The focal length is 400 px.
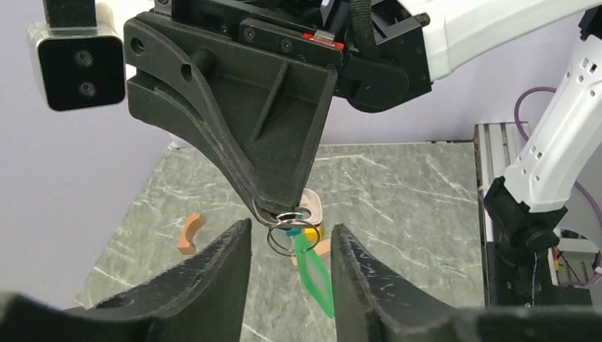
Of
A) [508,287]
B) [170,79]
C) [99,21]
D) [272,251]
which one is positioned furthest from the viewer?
[272,251]

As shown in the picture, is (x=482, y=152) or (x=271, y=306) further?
(x=482, y=152)

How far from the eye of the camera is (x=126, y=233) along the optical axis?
82.0cm

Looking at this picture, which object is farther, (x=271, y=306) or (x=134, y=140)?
(x=134, y=140)

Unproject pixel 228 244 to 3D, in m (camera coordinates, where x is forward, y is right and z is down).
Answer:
(0.116, -0.021, 0.021)

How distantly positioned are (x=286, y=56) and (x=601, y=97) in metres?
0.34

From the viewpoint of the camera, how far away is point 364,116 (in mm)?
827

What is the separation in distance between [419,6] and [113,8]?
201 mm

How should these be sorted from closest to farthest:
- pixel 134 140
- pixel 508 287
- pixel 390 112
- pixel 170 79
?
pixel 170 79 → pixel 508 287 → pixel 390 112 → pixel 134 140

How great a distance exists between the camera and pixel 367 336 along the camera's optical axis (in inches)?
2.40

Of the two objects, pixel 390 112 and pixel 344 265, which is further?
pixel 390 112

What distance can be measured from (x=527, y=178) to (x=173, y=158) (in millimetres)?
756

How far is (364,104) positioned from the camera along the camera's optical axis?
28.6 centimetres

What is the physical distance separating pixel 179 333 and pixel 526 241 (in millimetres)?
514

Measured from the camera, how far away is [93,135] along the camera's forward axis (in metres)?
0.79

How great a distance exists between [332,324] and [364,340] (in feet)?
1.82

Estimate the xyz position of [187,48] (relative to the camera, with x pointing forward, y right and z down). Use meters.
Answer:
(0.190, -0.053, -0.057)

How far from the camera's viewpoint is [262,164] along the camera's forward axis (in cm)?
14.8

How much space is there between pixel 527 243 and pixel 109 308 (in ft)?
1.72

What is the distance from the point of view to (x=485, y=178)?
0.69 metres

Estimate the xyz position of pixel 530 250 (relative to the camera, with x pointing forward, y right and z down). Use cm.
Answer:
(50.4, 29.5, 10.2)

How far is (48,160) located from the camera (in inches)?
27.51

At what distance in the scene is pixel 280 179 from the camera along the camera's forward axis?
14.3cm
